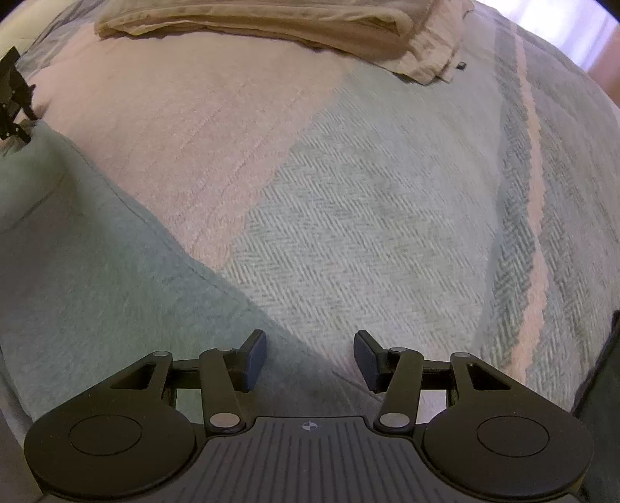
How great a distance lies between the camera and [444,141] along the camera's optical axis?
0.24m

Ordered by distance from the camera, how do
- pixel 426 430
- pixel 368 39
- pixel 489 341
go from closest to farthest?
pixel 426 430, pixel 489 341, pixel 368 39

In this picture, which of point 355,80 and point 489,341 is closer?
point 489,341

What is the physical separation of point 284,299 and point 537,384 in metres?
0.23

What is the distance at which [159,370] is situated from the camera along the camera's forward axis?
0.252ft

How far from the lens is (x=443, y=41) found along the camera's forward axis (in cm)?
24.7

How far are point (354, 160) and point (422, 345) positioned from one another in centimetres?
16.1

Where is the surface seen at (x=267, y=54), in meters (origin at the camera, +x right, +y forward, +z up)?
(-0.043, 0.292, 0.272)

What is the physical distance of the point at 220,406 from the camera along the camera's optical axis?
0.06m

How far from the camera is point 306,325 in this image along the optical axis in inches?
7.56

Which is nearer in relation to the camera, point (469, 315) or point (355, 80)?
point (469, 315)

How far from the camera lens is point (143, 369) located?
78 mm

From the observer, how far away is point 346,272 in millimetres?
204

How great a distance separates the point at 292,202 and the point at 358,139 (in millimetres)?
92

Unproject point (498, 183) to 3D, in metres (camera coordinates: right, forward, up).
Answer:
(0.198, 0.231, 0.084)

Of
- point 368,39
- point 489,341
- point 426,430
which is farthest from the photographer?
point 368,39

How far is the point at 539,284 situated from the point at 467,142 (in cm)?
16.1

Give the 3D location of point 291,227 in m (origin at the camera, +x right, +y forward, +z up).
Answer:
(-0.007, 0.215, 0.030)

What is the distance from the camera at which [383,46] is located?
0.27 metres

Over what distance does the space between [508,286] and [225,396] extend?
0.23m

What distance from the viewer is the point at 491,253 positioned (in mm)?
208

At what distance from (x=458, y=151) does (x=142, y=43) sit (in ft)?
1.65

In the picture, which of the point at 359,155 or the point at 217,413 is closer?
the point at 217,413
